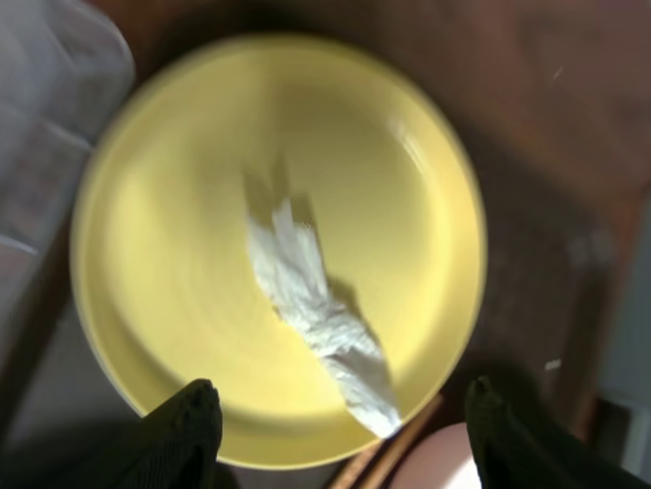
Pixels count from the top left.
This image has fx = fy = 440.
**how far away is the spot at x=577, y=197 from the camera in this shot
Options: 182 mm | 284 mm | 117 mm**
284 mm

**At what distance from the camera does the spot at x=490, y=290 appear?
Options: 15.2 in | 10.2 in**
10.2 in

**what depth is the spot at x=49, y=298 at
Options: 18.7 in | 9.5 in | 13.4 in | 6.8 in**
6.8 in

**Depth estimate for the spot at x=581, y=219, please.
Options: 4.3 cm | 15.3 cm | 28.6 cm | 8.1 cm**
28.6 cm

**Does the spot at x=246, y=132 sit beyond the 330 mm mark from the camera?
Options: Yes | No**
No

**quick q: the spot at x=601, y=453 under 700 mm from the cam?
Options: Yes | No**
Yes

